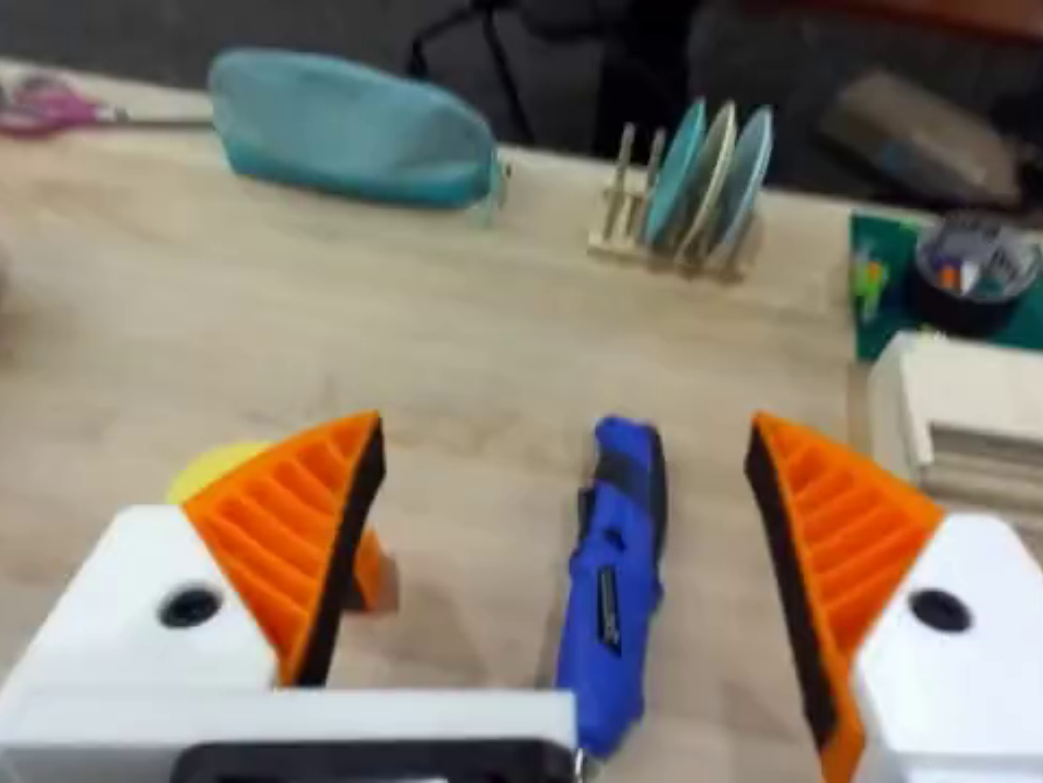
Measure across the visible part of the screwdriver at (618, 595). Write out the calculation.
Real size ~ 5.0 cm
Edges: (571, 589), (657, 600)
Size in pixels = sqrt((657 - 571)**2 + (600 - 589)**2) = 87 px
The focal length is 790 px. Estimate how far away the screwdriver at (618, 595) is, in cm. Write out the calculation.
Depth = focal length * real size / size in pixels = 790 * 5.0 / 87 = 45.4 cm
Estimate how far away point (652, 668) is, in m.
0.459
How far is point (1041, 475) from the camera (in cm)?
49.3
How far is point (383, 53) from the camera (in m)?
2.376
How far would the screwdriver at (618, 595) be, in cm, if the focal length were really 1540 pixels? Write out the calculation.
Depth = focal length * real size / size in pixels = 1540 * 5.0 / 87 = 88.5 cm
